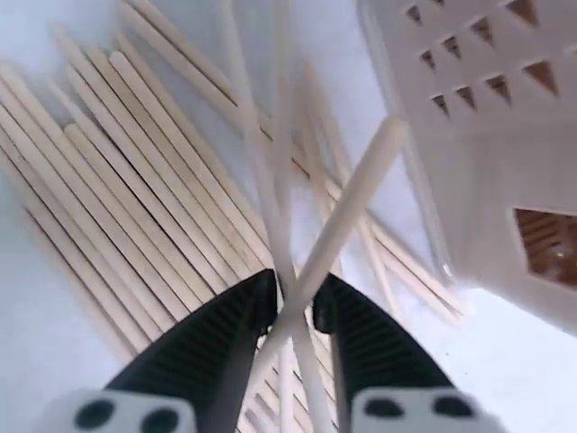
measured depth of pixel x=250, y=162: 0.163 metres
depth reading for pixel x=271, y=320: 0.129 metres
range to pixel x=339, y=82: 0.166 metres
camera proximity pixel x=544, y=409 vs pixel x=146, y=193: Pixel x=146, y=193
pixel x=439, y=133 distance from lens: 0.148 metres
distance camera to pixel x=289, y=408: 0.171 metres
